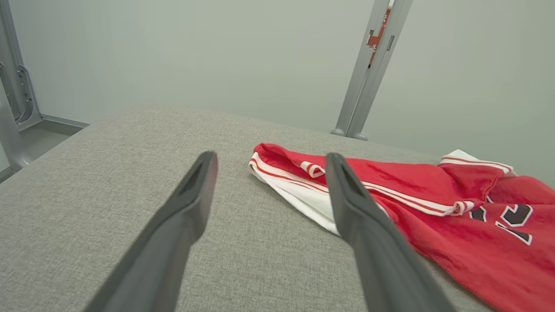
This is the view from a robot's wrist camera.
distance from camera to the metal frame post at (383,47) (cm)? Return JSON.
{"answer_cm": 63.6}
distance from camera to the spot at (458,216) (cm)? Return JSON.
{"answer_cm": 28.0}
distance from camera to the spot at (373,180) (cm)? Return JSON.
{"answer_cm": 29.9}
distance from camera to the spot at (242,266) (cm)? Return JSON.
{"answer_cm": 21.1}
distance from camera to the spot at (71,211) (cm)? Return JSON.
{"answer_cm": 23.0}
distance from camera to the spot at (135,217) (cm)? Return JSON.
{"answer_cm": 23.3}
